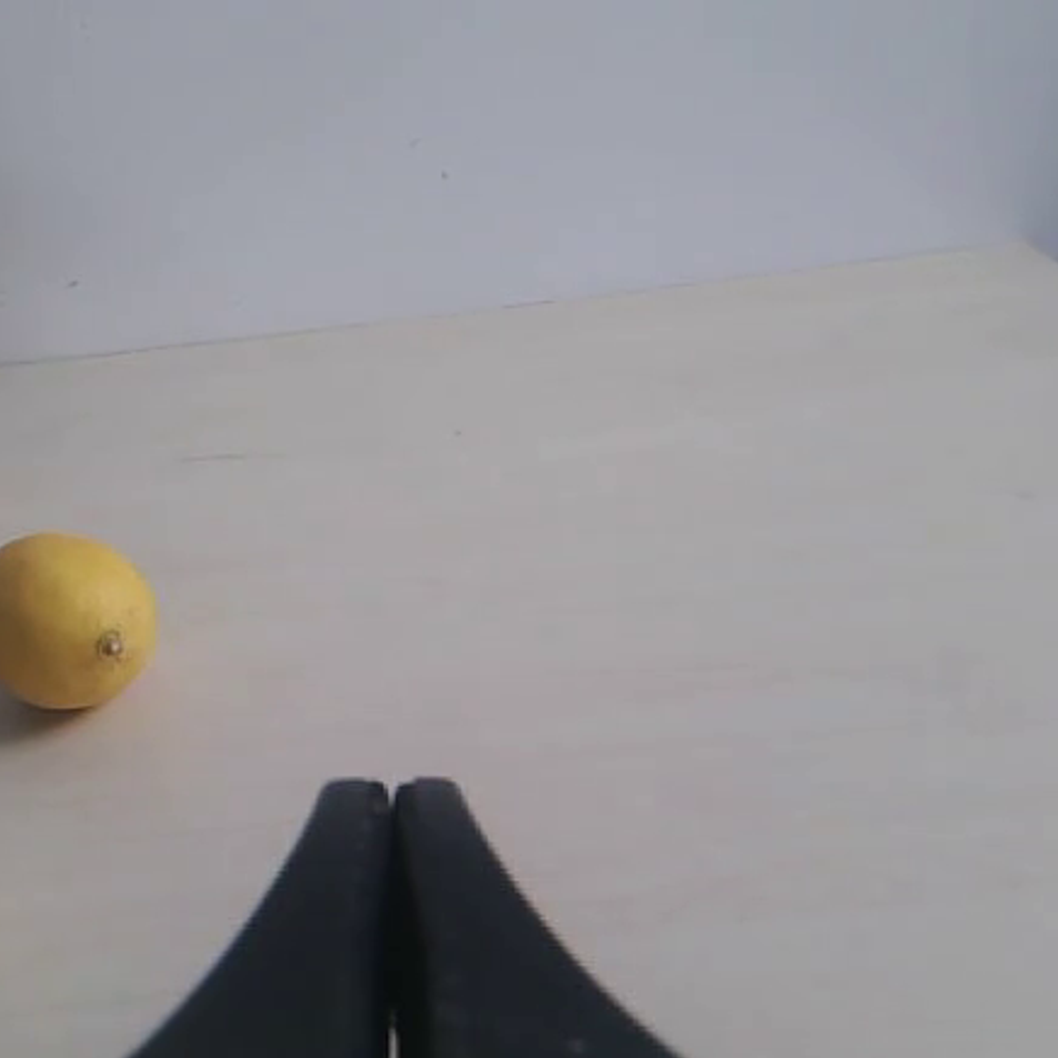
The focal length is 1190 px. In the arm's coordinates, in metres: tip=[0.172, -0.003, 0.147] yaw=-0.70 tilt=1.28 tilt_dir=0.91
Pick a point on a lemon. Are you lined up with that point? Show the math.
Lemon: pixel (61, 607)
Spot straight below the gripper: below the picture
Gap right in the picture ≈ -0.117 m
Gap up in the picture ≈ 0.219 m
Picture right, in the arm's axes = (cos(yaw), sin(yaw)) = (cos(-0.70), sin(-0.70)) = (0.765, -0.644)
Picture up, in the arm's axes = (-sin(yaw), cos(yaw)) = (0.644, 0.765)
Move = gap right × picture right + gap up × picture up = -0.117 × (0.765, -0.644) + 0.219 × (0.644, 0.765) = (0.052, 0.243) m
Goal = tip + move = (0.172, -0.003) + (0.052, 0.243) = (0.224, 0.240) m
Distance to move = √(0.052² + 0.243²) = 0.249 m
Lined up (within 0.02 m)? 0.249 ≥ 0.02, so no
